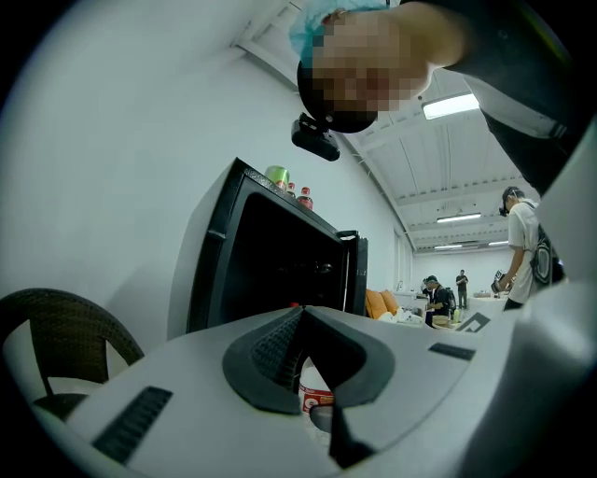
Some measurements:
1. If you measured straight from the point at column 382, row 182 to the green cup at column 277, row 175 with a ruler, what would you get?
About 2.56 m, straight-line.
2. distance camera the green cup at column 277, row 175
Approximately 0.30 m.
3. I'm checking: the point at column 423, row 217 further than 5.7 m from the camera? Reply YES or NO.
NO
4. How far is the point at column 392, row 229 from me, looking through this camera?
About 2.99 m from the camera.
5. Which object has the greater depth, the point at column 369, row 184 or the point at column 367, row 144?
The point at column 369, row 184 is the farther one.
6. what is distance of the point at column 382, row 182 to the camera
That's 2.21 m.
